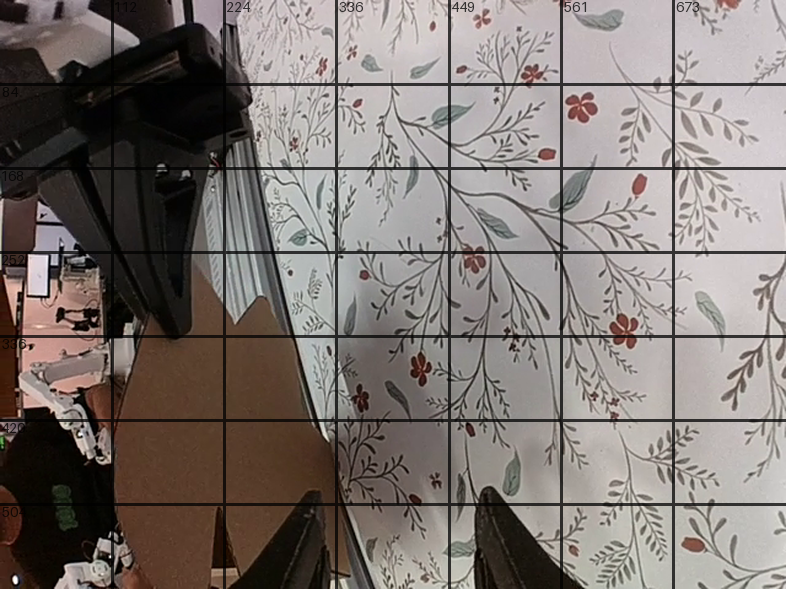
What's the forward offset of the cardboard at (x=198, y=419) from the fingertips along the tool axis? 5 centimeters along the approach axis.
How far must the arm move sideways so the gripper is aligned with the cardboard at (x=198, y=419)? Maybe 8 centimeters to the left.
